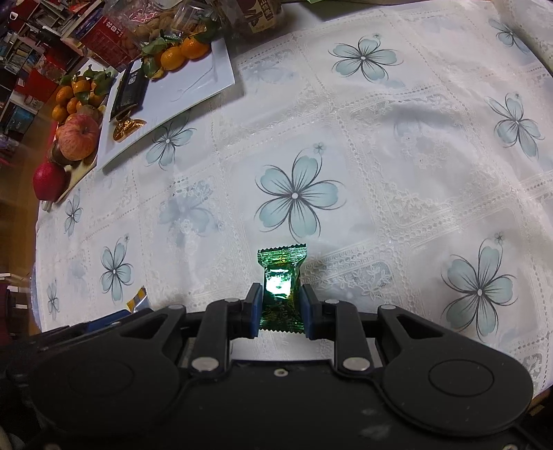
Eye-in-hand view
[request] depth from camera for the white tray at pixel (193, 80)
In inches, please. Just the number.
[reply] 11.8
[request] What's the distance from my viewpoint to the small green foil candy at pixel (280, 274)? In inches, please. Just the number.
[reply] 5.7
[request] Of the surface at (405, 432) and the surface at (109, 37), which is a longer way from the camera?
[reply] surface at (109, 37)
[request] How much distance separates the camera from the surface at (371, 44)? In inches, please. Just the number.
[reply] 9.2
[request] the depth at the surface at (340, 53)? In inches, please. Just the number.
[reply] 9.6
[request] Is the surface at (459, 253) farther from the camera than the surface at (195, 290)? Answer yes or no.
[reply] No.
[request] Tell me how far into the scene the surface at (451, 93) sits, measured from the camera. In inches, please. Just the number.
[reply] 7.7
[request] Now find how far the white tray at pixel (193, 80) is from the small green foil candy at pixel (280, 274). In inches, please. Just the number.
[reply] 11.9
